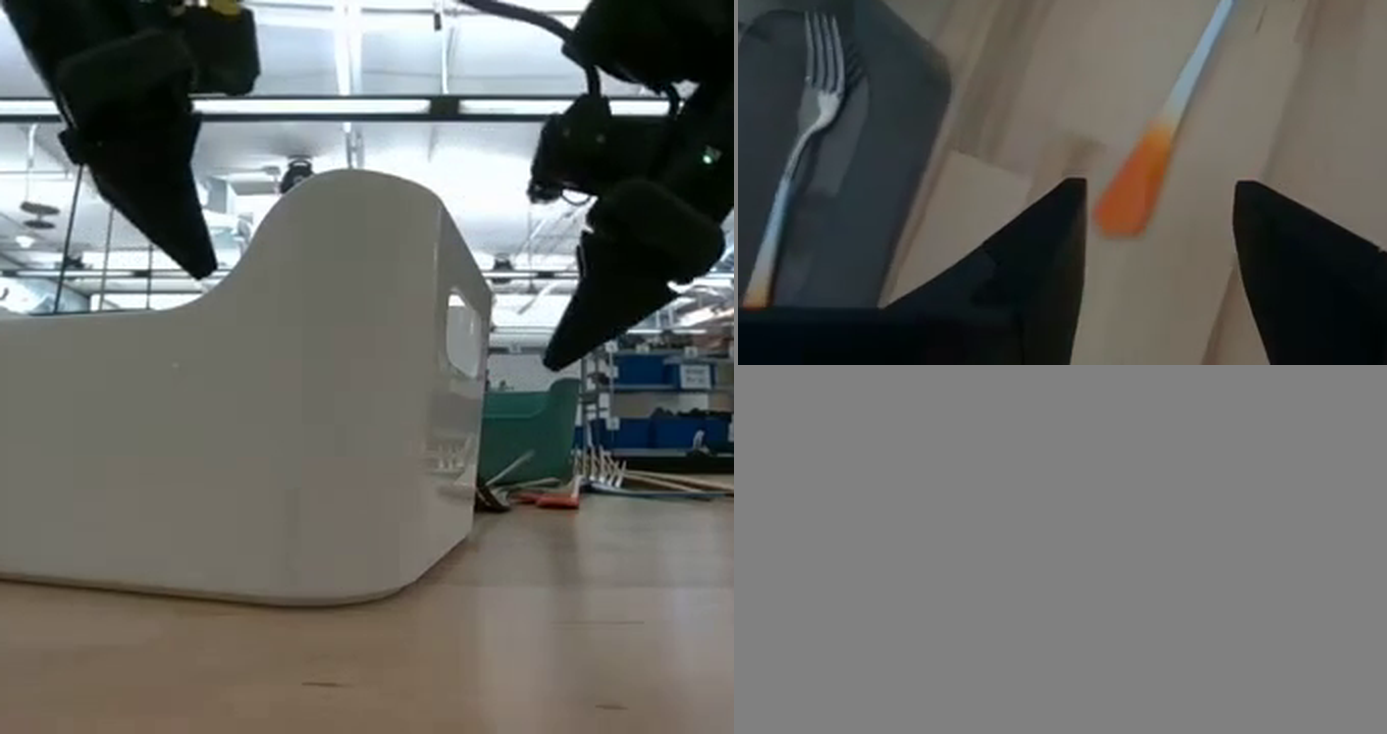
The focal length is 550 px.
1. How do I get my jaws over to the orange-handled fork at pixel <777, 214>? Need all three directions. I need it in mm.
170 millimetres left; 74 millimetres down; 125 millimetres forward
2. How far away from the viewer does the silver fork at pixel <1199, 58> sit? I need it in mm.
~240 millimetres
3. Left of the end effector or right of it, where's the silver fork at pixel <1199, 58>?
right
